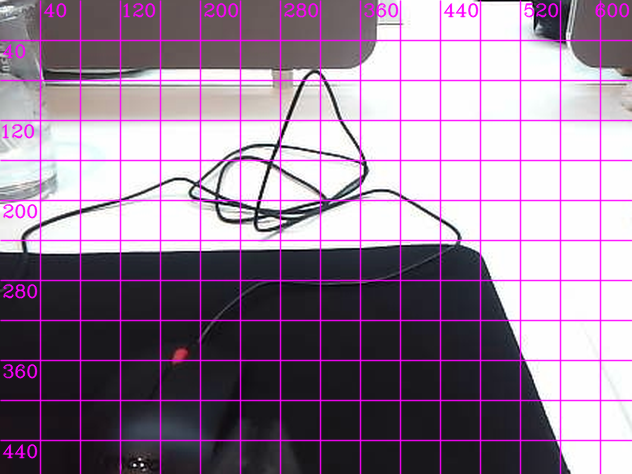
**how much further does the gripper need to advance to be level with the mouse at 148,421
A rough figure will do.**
Something like 115 mm.

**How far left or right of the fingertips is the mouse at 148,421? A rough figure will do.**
64 mm left.

